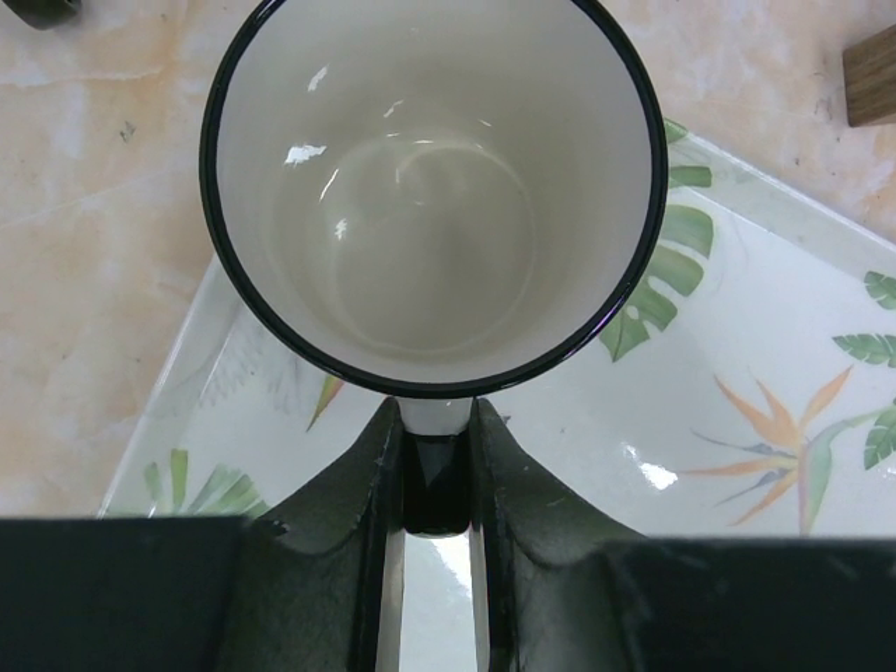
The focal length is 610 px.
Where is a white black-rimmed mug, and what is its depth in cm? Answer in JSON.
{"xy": [430, 210], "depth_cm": 14.3}
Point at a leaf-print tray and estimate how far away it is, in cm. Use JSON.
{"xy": [815, 350], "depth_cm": 23.2}
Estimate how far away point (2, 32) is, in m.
0.20
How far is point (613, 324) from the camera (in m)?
0.22
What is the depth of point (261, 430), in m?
0.21
